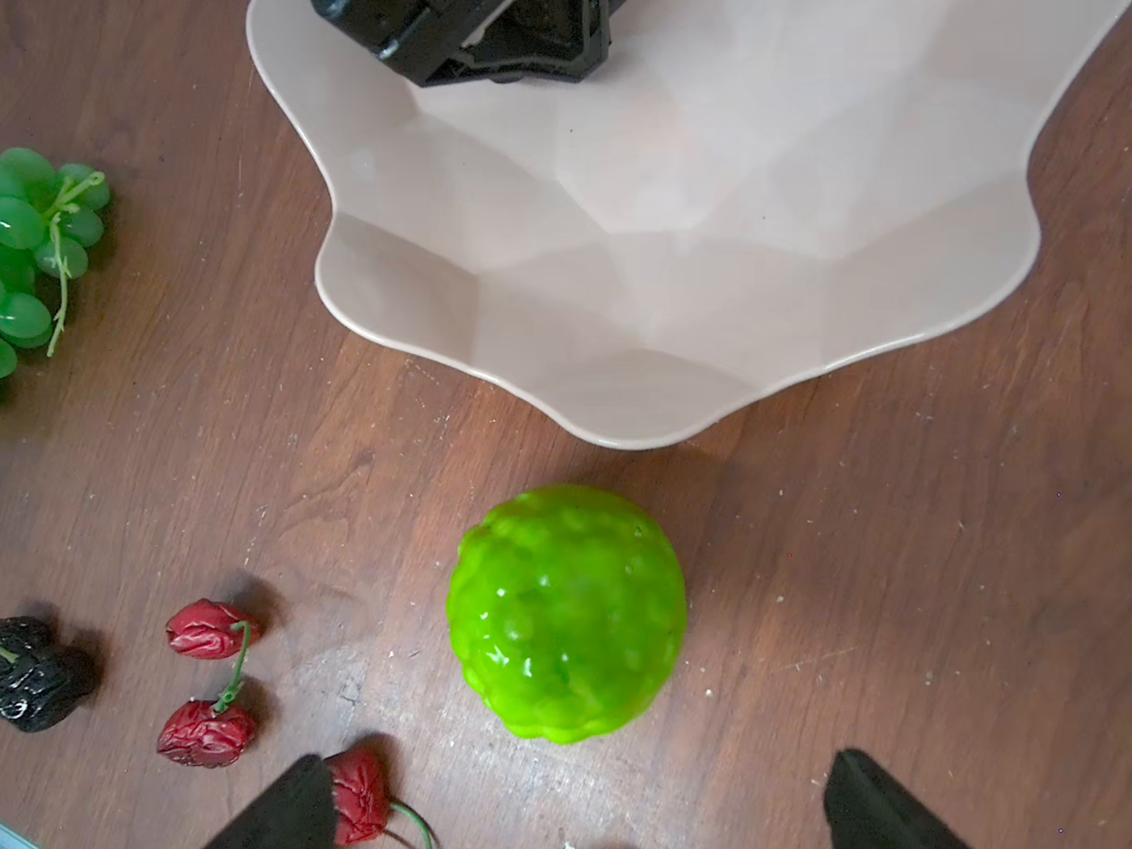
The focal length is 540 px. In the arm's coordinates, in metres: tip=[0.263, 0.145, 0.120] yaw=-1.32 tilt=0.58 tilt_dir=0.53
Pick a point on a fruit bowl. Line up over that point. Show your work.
Fruit bowl: pixel (674, 251)
Spot straight below the gripper: (609, 691)
Offset right in the image ≈ 0.019 m
Offset up in the image ≈ 0.140 m
Image right, in the arm's axes = (cos(yaw), sin(yaw)) = (cos(-1.32), sin(-1.32)) = (0.248, -0.969)
Image up, in the arm's axes = (-sin(yaw), cos(yaw)) = (0.969, 0.248)
Move = offset right × image right + offset up × image up = 0.019 × (0.248, -0.969) + 0.140 × (0.969, 0.248) = (0.140, 0.016) m
New position = tip + move = (0.263, 0.145) + (0.140, 0.016) = (0.403, 0.161) m
Distance to move = √(0.140² + 0.016²) = 0.141 m
Lined up before the move (within 0.02 m)? 0.141 ≥ 0.02, so no
